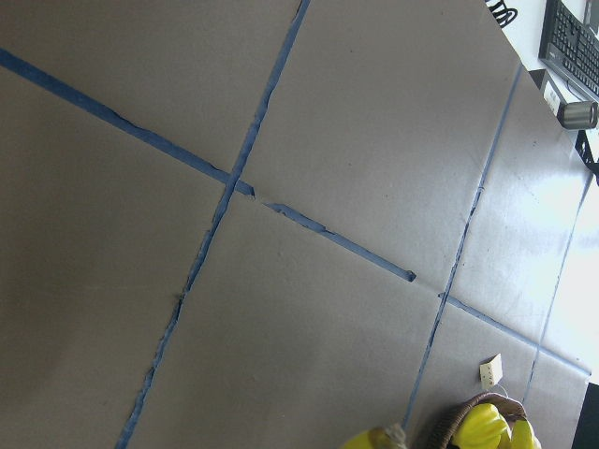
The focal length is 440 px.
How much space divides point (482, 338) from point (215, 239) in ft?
1.746

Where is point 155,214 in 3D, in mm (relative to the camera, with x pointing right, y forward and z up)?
(-114, 346, 10)

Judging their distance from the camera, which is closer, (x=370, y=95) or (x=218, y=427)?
(x=218, y=427)

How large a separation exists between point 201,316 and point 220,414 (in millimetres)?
101

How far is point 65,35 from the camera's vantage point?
29.2cm

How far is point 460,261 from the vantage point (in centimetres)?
64.8

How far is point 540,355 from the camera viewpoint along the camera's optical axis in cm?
89.1

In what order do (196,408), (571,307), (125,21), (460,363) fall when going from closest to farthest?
1. (125,21)
2. (196,408)
3. (460,363)
4. (571,307)

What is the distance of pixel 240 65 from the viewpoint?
378 mm

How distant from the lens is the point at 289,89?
414 mm

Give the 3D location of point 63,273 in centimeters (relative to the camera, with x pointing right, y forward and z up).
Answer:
(-16.8, 30.8, -3.3)

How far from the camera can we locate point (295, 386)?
0.464 m

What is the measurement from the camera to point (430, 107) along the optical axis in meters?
0.557

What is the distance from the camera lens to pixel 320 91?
1.441ft

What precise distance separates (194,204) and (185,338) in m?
0.116

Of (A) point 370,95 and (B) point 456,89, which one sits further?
(B) point 456,89

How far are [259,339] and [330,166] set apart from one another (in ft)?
0.628

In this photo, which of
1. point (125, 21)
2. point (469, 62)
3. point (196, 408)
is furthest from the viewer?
point (469, 62)

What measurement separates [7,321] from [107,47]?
0.201 meters

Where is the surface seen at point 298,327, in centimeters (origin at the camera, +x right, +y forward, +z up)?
(-0.2, 45.7, -10.6)

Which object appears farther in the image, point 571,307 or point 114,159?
point 571,307

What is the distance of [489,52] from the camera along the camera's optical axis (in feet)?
2.074

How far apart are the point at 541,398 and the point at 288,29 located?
0.915m
